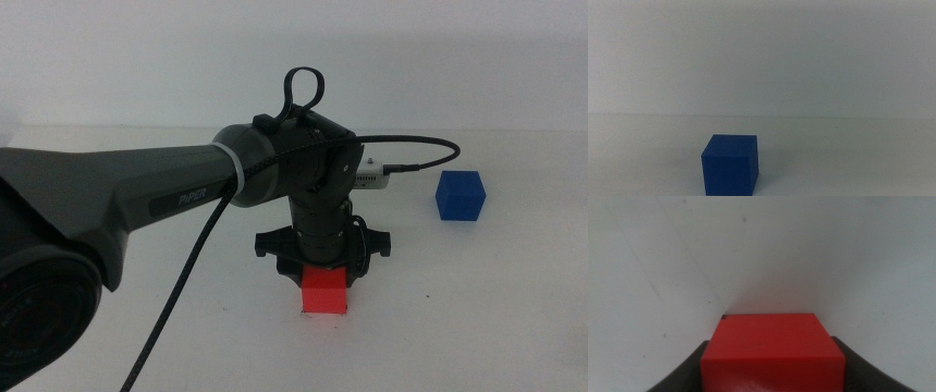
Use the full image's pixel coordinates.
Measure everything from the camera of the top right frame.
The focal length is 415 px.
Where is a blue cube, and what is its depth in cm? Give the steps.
Pixel: (729, 164)
Endpoints: (730, 134), (730, 195)
Size in pixels = 195 - 134 = 61 px
True size ≈ 6.9 cm
Distance from the camera = focal length × true size / size in pixels = 415 × 6.9 / 61 = 46.9 cm
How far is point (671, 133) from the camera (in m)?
0.605
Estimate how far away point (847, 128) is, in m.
0.626
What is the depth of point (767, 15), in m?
0.592
